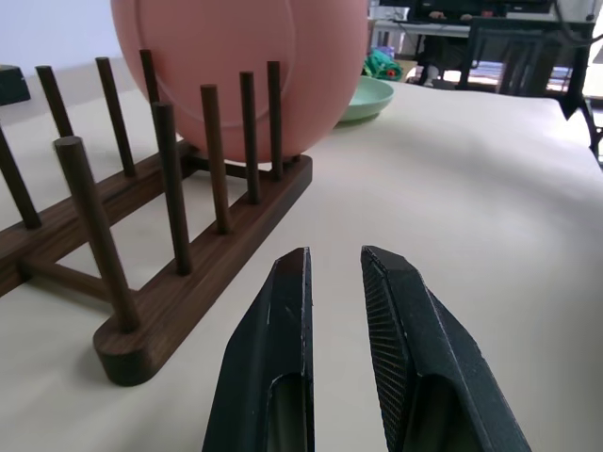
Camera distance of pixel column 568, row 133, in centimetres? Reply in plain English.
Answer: The depth of pixel column 568, row 133 is 46.5 cm.
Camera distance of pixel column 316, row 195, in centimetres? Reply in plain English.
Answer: The depth of pixel column 316, row 195 is 30.6 cm.
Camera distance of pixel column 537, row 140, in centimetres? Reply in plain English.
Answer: The depth of pixel column 537, row 140 is 43.4 cm.
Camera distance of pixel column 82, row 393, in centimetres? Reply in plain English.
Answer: The depth of pixel column 82, row 393 is 15.3 cm.
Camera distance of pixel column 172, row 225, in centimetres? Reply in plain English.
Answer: The depth of pixel column 172, row 225 is 17.4 cm.
